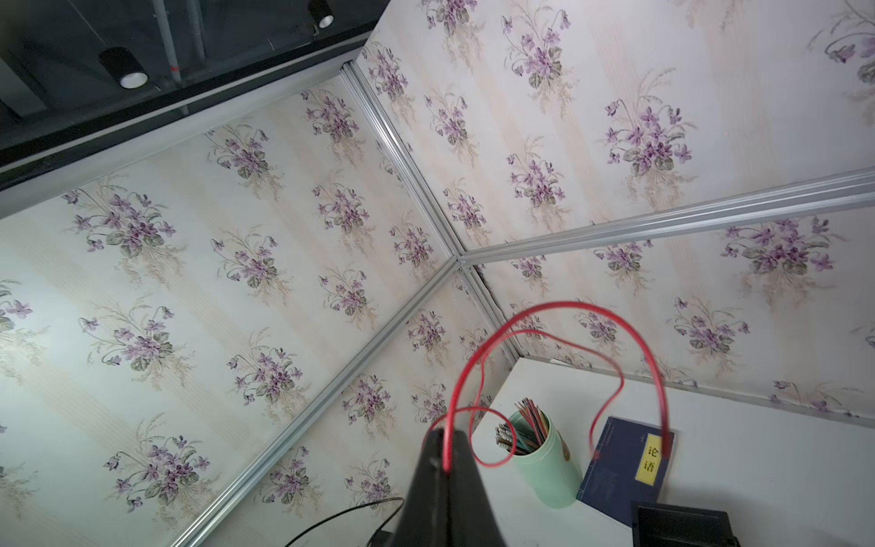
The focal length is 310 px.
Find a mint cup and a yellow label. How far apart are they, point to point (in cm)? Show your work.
Mint cup: at (548, 468), depth ≈ 57.6 cm
Yellow label: at (648, 466), depth ≈ 57.4 cm
Difference in the image plane ≈ 18.7 cm
Depth difference = 57.6 − 57.4 = 0.2 cm
Straight-line distance = √(difference in the image plane² + depth difference²) = √(18.7² + 0.2²) = 18.7 cm
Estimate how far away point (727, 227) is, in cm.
44.6
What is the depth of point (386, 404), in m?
0.799
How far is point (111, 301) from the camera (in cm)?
51.9
